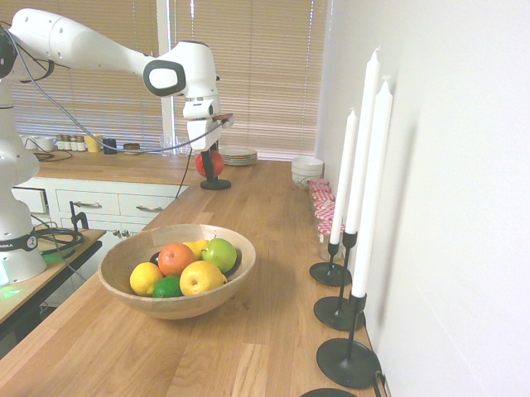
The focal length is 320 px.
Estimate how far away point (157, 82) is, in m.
0.78
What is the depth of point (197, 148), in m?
0.79
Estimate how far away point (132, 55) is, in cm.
87.0
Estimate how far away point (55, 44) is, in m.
0.76
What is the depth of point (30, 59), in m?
0.80
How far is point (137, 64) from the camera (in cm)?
87.9
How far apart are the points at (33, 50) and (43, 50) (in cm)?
2.9
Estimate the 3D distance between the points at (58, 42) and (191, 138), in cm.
38.0
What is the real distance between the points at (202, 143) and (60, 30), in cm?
41.9
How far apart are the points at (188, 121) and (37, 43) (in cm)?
39.7
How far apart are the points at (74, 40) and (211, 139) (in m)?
0.39
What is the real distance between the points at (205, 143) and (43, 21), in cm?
46.4
